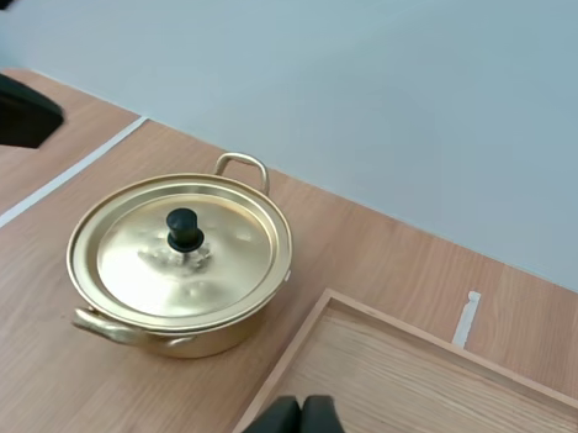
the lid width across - 16.8 centimeters.
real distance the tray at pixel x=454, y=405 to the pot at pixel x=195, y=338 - 21.3 centimeters.
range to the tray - 39.6 centimeters.
